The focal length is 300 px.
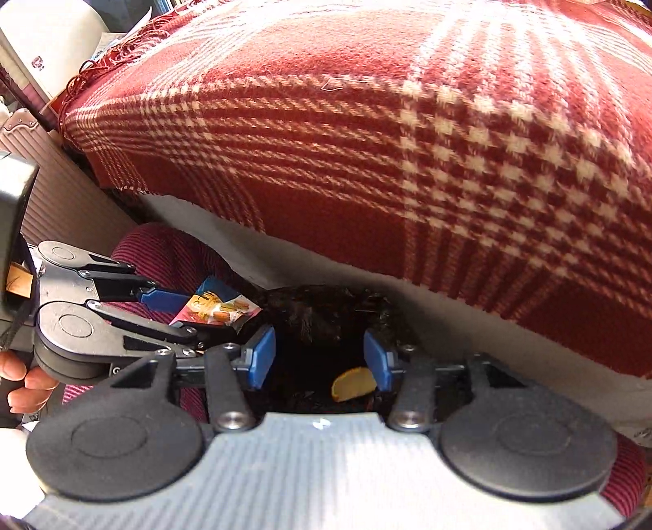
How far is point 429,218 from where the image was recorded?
0.443 feet

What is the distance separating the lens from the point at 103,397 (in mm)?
54

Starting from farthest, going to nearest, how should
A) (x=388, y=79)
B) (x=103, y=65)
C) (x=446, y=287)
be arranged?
(x=103, y=65)
(x=446, y=287)
(x=388, y=79)

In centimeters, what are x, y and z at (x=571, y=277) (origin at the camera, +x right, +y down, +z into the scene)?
(11.2, 0.7, 10.3)

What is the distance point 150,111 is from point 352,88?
0.169 metres

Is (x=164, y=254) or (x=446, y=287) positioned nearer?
(x=446, y=287)

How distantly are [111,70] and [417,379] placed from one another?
0.504 metres

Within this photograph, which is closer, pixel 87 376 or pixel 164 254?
pixel 87 376

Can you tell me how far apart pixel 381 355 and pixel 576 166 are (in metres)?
0.094

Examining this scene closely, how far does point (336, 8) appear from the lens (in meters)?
0.157

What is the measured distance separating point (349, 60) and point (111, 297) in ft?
0.660

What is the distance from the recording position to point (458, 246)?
139mm

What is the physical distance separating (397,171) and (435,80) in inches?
1.71

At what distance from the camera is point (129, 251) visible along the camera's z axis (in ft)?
1.053

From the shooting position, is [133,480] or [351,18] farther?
[351,18]

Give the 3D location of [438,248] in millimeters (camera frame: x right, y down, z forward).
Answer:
(60, -6, 150)

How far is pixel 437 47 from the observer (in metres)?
0.093

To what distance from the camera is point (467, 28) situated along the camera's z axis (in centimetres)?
10.1

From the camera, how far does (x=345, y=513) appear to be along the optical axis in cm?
3.4

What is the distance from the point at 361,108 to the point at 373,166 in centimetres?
2.9

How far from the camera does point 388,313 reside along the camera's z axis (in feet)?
1.021

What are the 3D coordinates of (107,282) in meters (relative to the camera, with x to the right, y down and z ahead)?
(-0.146, 0.015, 0.168)

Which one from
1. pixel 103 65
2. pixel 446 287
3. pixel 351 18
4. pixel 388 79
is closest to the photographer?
pixel 388 79
